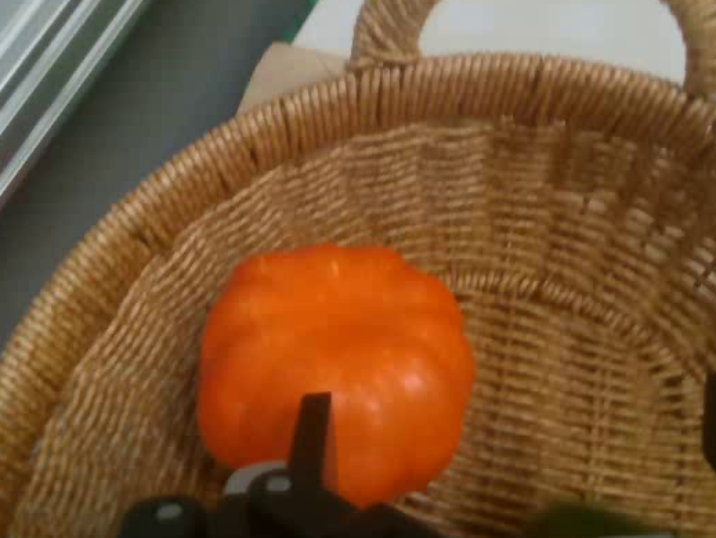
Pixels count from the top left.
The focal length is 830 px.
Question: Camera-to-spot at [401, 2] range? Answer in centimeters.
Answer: 24.6 centimeters

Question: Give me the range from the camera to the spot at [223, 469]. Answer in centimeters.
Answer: 27.2 centimeters

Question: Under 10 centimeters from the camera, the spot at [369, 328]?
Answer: No

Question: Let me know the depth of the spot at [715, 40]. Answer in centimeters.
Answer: 22.7 centimeters

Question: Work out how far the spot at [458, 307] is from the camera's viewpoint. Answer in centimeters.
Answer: 26.4 centimeters

